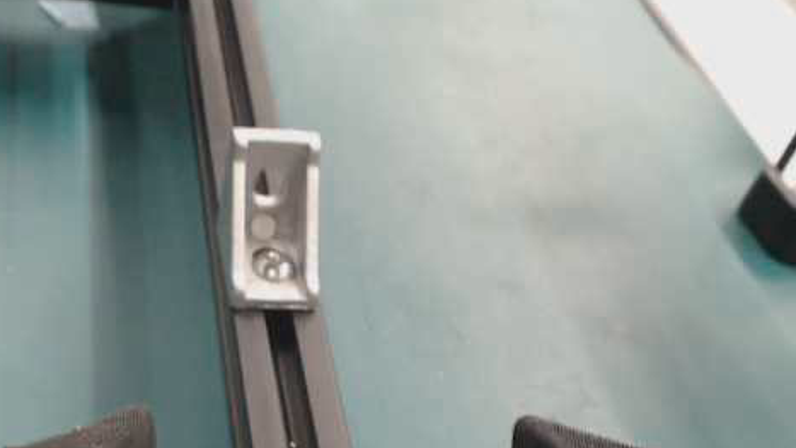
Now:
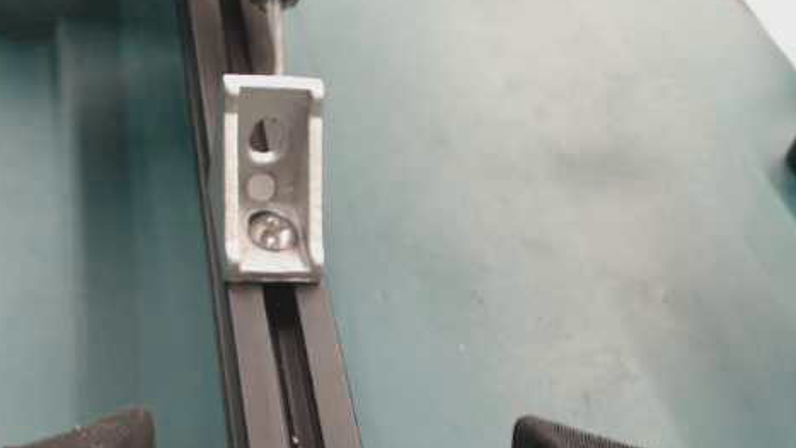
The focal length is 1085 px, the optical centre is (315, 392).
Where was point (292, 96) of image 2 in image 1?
[292, 147]
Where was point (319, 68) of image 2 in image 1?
[313, 124]
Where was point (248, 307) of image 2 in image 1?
[251, 331]
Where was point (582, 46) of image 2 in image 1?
[552, 108]
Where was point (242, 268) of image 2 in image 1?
[247, 296]
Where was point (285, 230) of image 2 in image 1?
[284, 264]
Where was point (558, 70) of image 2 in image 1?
[530, 129]
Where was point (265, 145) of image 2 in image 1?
[266, 190]
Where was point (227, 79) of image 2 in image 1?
[236, 132]
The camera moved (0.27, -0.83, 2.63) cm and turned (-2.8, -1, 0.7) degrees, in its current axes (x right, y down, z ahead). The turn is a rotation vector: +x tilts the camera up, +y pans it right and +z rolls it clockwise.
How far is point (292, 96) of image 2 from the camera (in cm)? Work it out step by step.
Same point in image 1: (292, 147)
Lens distortion: small
Without the rotation = (292, 147) rotated by (2.8, 1, -0.7) degrees = (307, 91)
Parallax in x = 307 - 292 = 15 px
Pixels from centre = 307 - 315 = -8 px
Depth = (focal length * move right - pixels from centre * move ahead) / parallax = (1085 * 0.27 - (-8) * 2.63) / 15 = (292.95 - (-21.04)) / 15 = 313.99 / 15 = 20.9 cm
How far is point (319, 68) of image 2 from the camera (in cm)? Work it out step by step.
Same point in image 1: (313, 124)
Lens distortion: small
Without the rotation = (313, 124) rotated by (2.8, 1, -0.7) degrees = (328, 67)
Parallax in x = 328 - 319 = 9 px, too small to triangulate
Estimated depth ≈ 32.2 cm
